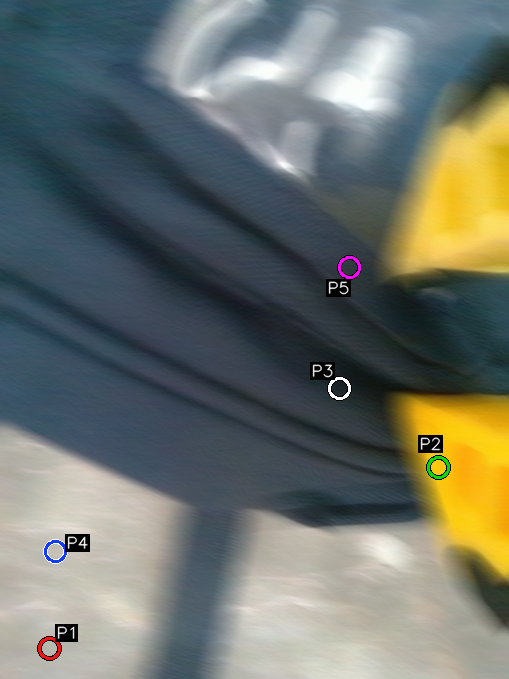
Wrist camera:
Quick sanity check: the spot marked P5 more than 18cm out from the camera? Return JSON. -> {"result": false}
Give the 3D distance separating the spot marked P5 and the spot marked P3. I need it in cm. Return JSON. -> {"result_cm": 3.1}
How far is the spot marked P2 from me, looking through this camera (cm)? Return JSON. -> {"result_cm": 7.1}
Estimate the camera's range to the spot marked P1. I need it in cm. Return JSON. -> {"result_cm": 15.7}
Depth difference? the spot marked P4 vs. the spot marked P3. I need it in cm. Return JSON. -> {"result_cm": 5.3}
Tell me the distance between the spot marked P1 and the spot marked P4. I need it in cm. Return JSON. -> {"result_cm": 3.5}
